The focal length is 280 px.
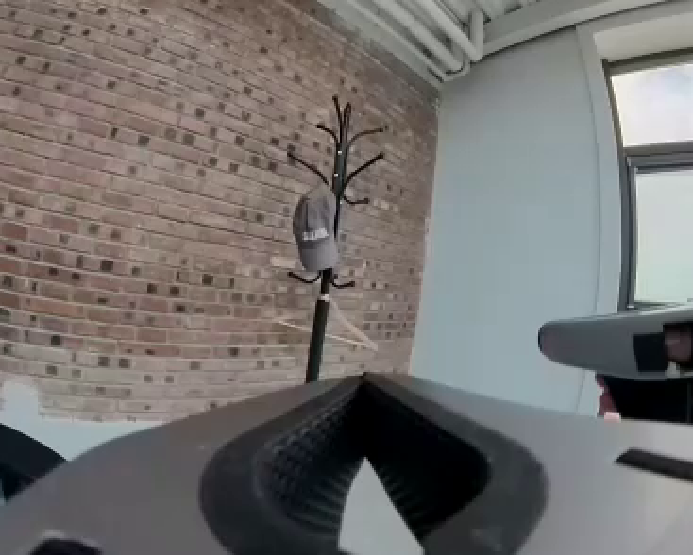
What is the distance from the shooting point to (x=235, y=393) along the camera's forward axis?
1245 millimetres

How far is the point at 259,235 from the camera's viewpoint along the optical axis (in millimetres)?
1237

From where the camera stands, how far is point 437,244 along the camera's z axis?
1.899m

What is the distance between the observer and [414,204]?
183.1 centimetres

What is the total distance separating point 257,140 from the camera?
1.160 metres

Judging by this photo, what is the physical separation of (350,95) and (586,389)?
2008 mm

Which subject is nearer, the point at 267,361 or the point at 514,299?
the point at 267,361

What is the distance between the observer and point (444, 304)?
1827 millimetres

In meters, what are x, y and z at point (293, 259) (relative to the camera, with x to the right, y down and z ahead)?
(-0.253, -0.083, 1.353)

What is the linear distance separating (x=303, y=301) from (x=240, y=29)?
4.457ft

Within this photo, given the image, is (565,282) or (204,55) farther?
(565,282)

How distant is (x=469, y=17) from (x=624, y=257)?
74.10 inches

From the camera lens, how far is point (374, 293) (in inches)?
66.74

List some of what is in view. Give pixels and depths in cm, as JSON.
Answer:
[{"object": "cap", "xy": [312, 235], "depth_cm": 92.5}]

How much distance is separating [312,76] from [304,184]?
59.2cm

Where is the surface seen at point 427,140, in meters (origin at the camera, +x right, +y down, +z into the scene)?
(0.586, -0.985, 1.852)

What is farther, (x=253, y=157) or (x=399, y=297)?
(x=399, y=297)

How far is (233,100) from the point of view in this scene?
1061 mm
